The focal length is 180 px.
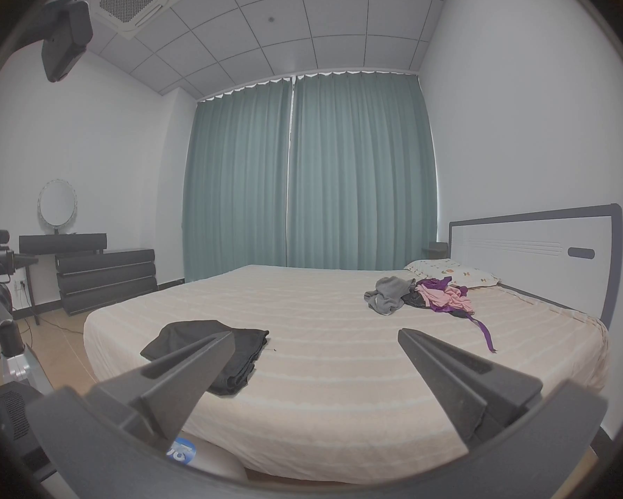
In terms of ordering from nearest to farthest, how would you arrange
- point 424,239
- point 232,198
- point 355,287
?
point 355,287 < point 424,239 < point 232,198

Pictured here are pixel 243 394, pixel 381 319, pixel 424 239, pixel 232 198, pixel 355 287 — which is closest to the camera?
pixel 243 394

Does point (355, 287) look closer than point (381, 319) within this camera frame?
No

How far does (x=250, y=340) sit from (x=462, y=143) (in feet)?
6.50

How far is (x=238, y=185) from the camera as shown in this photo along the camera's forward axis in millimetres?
2091

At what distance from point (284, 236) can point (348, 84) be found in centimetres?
210.6

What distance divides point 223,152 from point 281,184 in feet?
3.31

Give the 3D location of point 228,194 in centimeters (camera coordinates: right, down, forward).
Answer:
(-105.8, -69.1, 212.4)

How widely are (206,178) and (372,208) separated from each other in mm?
2181

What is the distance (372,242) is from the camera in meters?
1.88

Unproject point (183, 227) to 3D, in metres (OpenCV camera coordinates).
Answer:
(-1.855, -0.315, 2.293)

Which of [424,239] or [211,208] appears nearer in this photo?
[424,239]

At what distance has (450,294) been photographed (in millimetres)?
659

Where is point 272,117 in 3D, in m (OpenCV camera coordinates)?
(-0.505, -1.670, 1.956)

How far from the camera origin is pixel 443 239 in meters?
1.63

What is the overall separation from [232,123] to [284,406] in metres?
2.90

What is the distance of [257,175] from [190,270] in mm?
1664

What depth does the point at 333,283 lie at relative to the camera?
1.16m

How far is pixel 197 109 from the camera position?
216.3cm

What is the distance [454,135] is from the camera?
3.983 feet

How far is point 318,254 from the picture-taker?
1.99m

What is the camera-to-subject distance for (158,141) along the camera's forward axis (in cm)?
177.7

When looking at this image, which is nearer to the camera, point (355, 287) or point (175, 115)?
point (355, 287)
